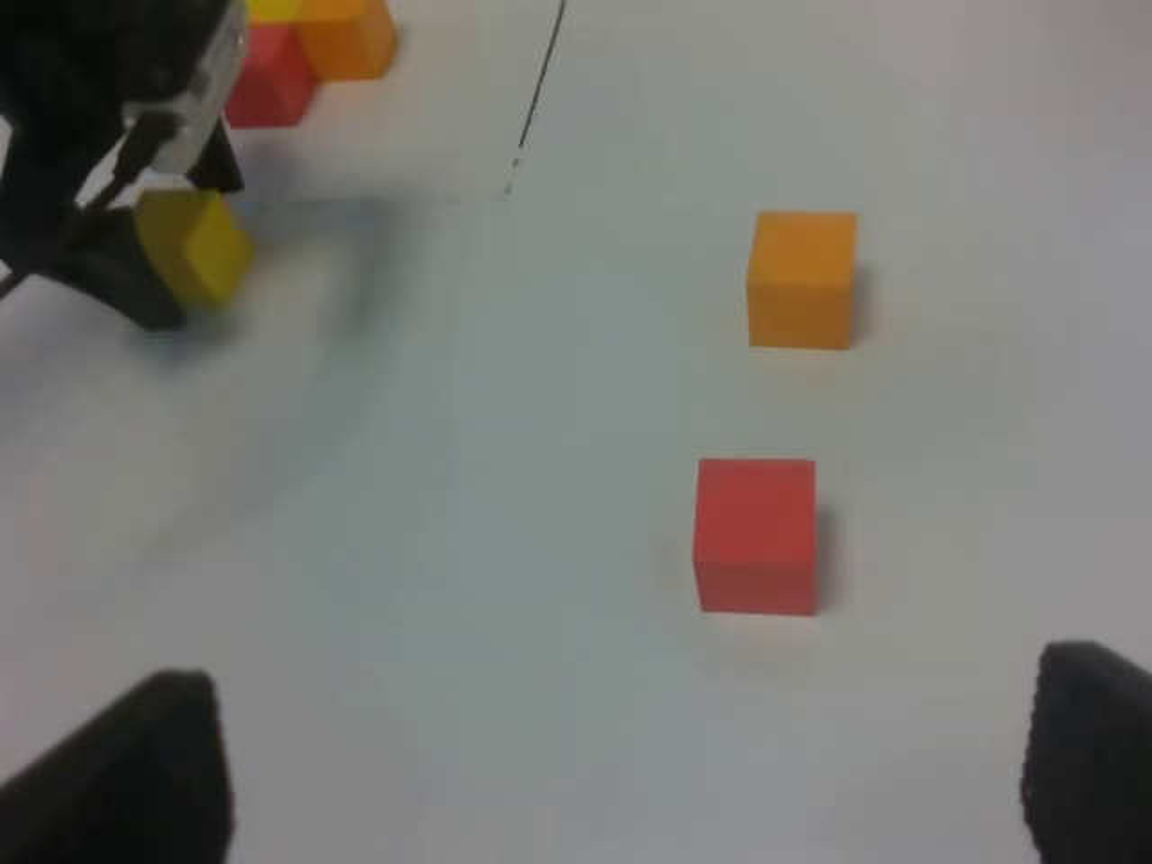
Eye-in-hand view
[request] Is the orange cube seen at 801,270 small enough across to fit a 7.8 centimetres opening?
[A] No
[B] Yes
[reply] B
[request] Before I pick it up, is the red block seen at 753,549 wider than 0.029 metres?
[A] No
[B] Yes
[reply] B
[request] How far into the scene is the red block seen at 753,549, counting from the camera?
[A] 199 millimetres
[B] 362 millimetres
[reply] B
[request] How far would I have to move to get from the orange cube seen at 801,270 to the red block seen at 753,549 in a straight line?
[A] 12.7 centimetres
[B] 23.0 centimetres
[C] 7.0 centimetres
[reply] A
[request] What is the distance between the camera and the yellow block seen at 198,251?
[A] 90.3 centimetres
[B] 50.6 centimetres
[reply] B
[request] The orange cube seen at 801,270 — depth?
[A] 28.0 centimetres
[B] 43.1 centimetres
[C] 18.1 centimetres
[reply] B
